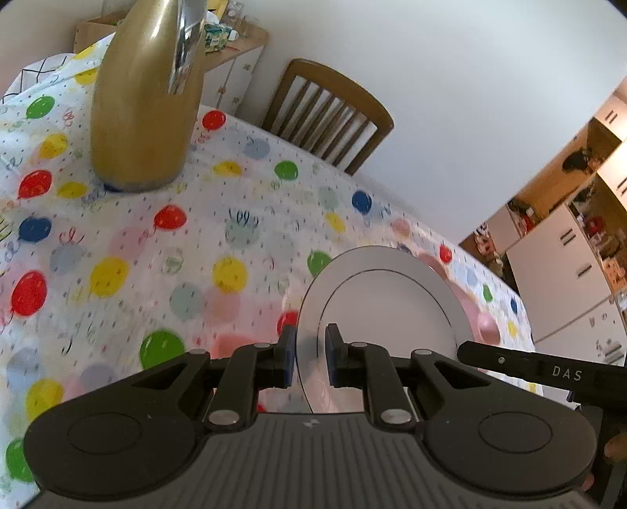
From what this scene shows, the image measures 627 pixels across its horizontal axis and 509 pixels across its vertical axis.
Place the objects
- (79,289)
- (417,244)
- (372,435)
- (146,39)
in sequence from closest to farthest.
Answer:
(372,435) < (146,39) < (79,289) < (417,244)

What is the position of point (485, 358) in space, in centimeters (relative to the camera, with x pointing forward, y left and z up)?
(17.5, -12.6, -7.0)

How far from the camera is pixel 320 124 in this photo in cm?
106.5

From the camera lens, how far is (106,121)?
0.230 meters

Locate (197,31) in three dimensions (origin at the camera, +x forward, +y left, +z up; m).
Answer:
(0.178, 0.095, 0.194)

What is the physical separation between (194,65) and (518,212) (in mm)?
3098

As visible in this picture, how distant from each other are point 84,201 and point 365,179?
3.761 feet

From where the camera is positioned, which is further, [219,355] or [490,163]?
[490,163]

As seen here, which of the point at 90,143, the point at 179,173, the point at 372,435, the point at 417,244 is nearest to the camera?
the point at 372,435

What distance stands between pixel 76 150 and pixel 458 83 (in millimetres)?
1146

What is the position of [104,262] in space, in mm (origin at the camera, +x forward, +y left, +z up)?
(241, 205, -2)

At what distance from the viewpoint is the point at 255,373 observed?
0.084 m

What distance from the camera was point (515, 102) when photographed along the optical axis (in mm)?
815

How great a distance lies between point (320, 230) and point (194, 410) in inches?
14.34

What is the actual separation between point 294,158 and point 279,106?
714mm

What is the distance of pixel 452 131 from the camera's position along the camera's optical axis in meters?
0.992

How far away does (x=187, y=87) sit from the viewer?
0.246 meters

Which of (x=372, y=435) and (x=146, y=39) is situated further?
(x=146, y=39)

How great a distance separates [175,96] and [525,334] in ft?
2.771

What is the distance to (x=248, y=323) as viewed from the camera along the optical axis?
295 millimetres

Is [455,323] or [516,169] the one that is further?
[516,169]

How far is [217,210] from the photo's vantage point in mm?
350

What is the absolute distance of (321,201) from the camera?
458mm
